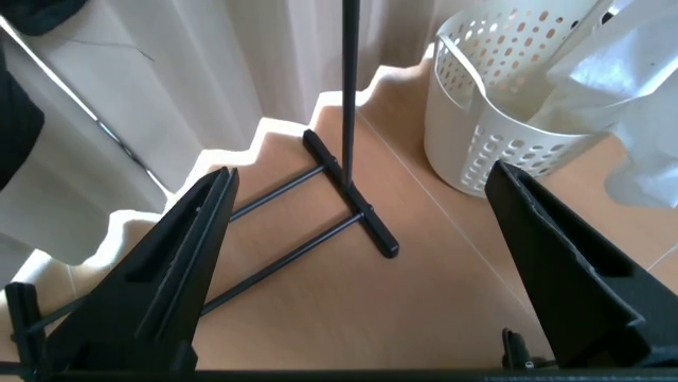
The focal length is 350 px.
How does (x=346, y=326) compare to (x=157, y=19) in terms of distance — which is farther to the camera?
(x=346, y=326)

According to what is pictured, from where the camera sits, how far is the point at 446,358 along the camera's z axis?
2.311ft

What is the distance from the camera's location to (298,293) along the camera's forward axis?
0.78 metres

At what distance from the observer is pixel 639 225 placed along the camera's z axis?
82.6 centimetres

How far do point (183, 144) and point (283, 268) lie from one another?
0.38 m

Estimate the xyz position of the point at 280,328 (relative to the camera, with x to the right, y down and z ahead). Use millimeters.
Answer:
(-118, 293, 740)

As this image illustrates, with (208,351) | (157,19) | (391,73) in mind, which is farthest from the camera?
(391,73)

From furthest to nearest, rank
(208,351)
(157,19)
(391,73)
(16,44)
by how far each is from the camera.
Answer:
1. (391,73)
2. (208,351)
3. (157,19)
4. (16,44)

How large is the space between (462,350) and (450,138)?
0.44 meters

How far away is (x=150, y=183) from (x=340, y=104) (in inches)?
21.59

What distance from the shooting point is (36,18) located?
34.3 centimetres

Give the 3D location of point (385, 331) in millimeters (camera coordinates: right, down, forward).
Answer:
(104, 297, 732)

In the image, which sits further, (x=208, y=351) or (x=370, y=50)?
(x=370, y=50)

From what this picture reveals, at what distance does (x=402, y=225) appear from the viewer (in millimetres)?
845

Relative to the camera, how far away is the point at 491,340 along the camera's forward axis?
0.72 metres

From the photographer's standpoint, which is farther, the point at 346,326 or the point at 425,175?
the point at 425,175

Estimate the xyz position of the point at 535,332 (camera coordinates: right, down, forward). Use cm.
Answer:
(41.9, 29.6, 72.2)

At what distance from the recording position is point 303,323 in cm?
74.5

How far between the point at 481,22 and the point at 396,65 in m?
0.30

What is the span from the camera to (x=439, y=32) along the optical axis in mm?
688

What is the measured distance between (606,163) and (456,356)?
65.5cm

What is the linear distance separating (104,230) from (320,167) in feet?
1.81

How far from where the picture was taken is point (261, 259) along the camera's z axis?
0.81 meters
